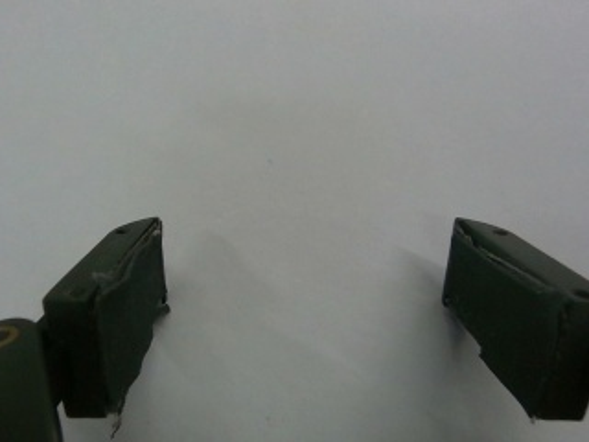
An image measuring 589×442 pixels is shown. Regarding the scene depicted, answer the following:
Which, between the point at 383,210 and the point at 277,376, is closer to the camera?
the point at 277,376

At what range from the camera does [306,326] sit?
10.3 centimetres

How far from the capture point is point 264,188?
12.2cm

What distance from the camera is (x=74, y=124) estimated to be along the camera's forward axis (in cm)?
13.0

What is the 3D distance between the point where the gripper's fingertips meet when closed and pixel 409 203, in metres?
0.036

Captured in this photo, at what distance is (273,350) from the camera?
0.099 m

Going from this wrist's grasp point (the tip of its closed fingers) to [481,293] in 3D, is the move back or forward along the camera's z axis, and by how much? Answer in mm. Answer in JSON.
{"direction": "back", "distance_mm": 33}

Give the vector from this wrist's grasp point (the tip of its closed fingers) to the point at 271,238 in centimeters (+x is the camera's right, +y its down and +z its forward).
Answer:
(-0.9, -0.1, 0.1)

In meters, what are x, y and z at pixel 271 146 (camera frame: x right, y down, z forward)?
(-0.008, -0.024, 0.130)

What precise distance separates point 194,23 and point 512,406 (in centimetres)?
16.6

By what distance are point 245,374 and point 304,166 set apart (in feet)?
0.211

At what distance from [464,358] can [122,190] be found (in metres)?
0.106

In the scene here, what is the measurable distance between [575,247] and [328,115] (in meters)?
0.085

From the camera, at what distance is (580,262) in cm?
11.8

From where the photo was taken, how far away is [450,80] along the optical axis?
151mm

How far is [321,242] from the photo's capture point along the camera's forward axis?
0.114m

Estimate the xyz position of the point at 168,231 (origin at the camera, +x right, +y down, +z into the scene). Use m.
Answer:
(-0.036, 0.003, 0.113)

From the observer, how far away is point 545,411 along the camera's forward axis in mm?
66

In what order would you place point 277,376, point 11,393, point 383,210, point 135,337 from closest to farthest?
point 11,393
point 135,337
point 277,376
point 383,210

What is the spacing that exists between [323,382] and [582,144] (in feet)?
0.393

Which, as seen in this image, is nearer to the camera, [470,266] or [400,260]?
[470,266]

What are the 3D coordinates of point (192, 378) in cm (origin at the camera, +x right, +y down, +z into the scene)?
(-2.5, 3.8, 9.5)

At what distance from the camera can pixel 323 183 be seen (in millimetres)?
124

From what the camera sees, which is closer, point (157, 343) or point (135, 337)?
point (135, 337)

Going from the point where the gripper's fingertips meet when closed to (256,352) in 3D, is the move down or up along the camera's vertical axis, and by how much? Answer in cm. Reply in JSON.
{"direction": "down", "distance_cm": 2.6}

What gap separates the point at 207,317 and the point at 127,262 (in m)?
0.035

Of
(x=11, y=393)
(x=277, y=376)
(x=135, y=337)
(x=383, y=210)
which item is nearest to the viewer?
(x=11, y=393)
